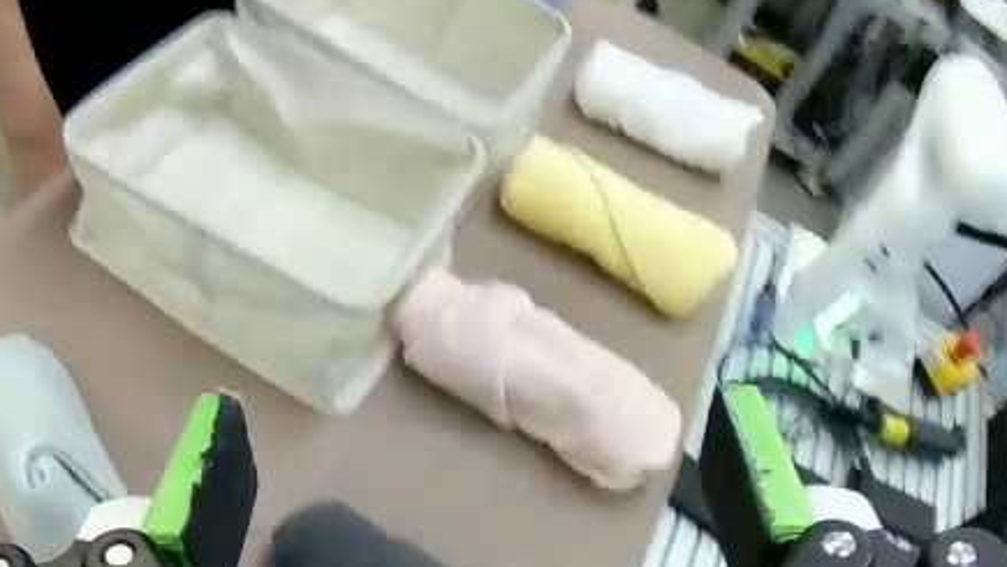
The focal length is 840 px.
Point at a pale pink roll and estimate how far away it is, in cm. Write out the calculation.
Pixel: (494, 348)
Opposite edges: (509, 426), (572, 329)
Size in pixels = sqrt((572 - 509)**2 + (426 - 329)**2) = 116 px
Real size ~ 9.2 cm
Distance from the camera = focal length * real size / size in pixels = 840 * 9.2 / 116 = 66.6 cm
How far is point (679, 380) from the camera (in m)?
0.753
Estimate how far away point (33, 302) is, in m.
0.599
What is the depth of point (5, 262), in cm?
61.2
